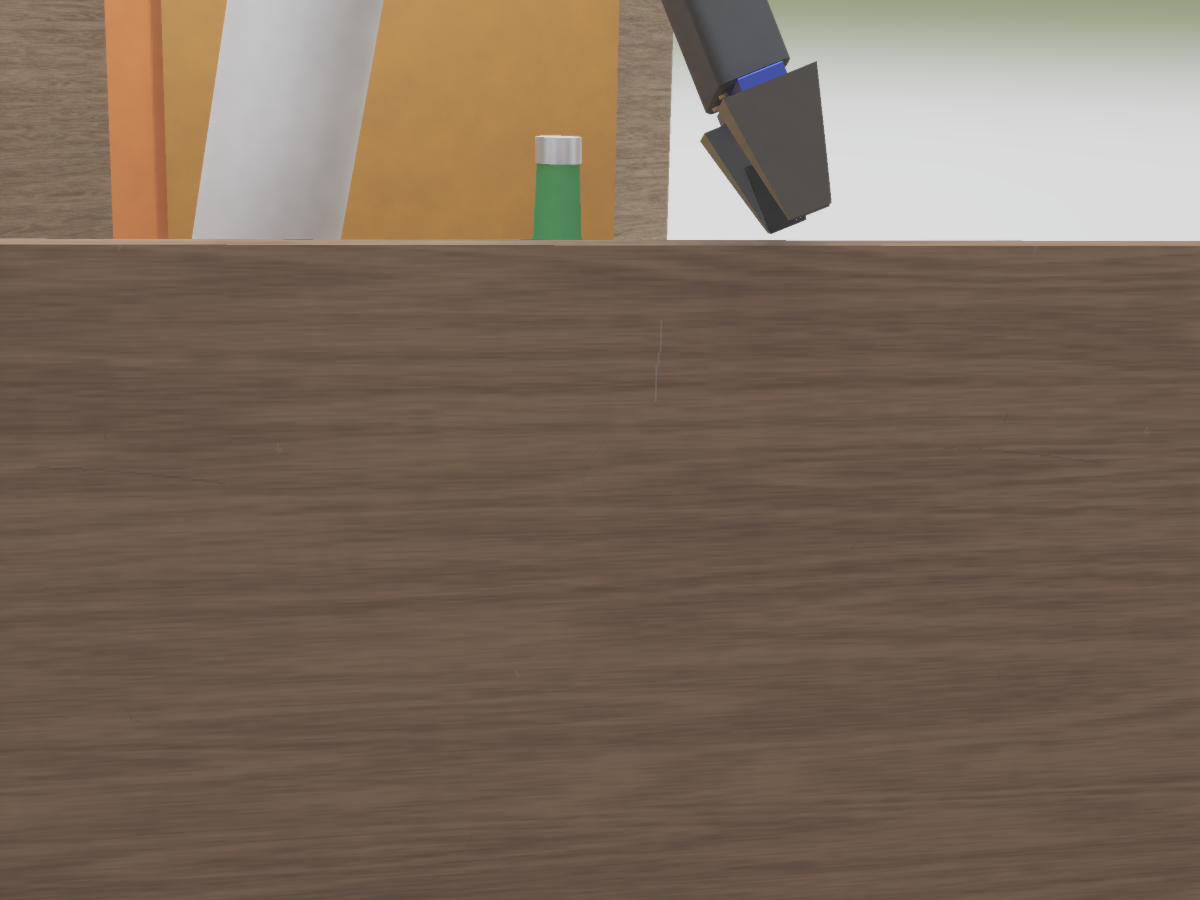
[request] Say the depth of point (665, 181).
[reply] 6612 mm
[request] Find the distance between point (761, 194) and the camera.
[reply] 711 mm
[request] Give me the depth of point (699, 28).
[reply] 636 mm
[request] How far is point (312, 130) located from point (654, 14)?
[reply] 5784 mm
[request] Find the depth of point (195, 796).
[reply] 694 mm
